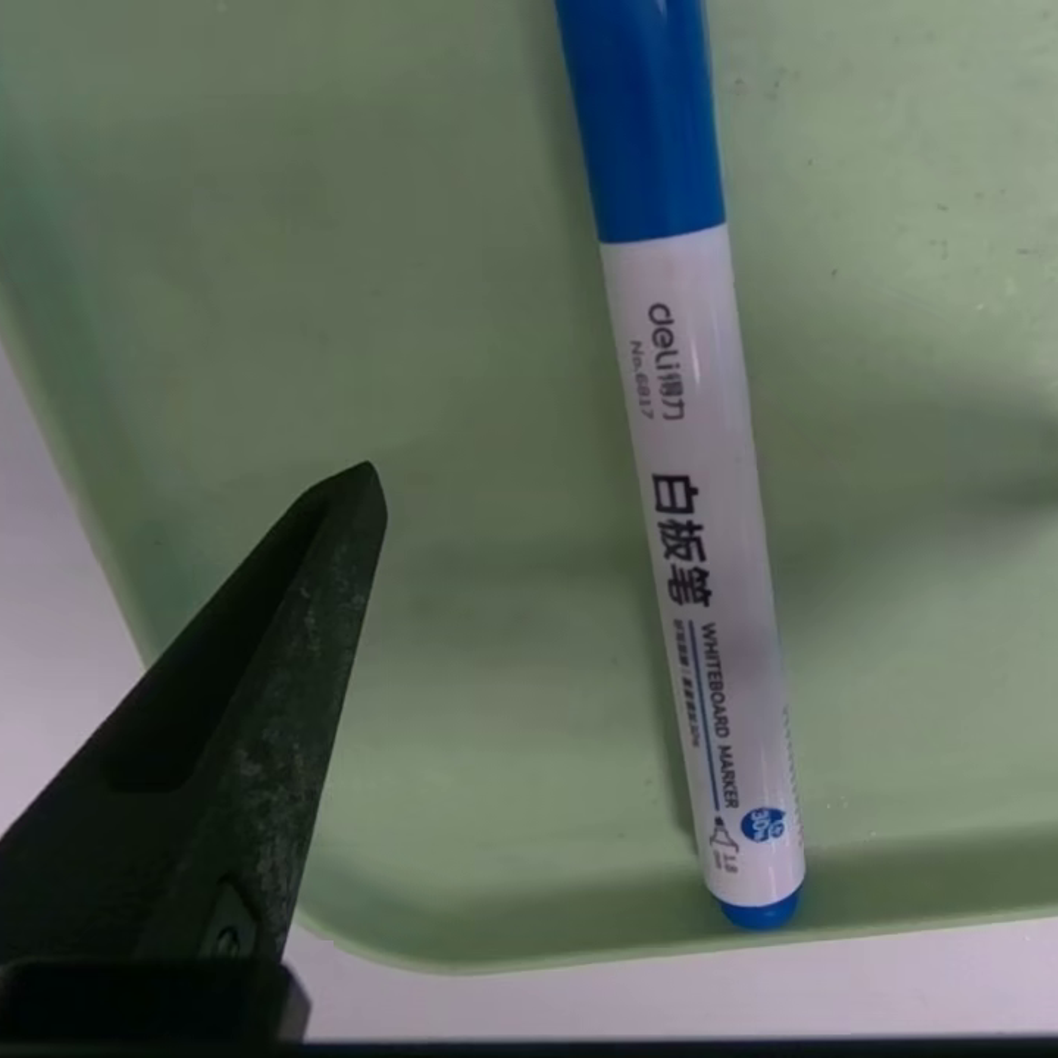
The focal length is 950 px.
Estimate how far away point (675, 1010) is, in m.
0.18
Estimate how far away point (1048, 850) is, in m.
0.16
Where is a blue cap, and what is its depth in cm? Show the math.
Location: (634, 38)
Endpoints: (578, 122), (713, 108)
Apparent size = √((713 − 578)² + (122 − 108)²) = 136 px
Actual size ≈ 1.5 cm
Distance = focal length × actual size ÷ apparent size = 950 × 1.5 ÷ 136 = 10.5 cm
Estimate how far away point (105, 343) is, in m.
0.13
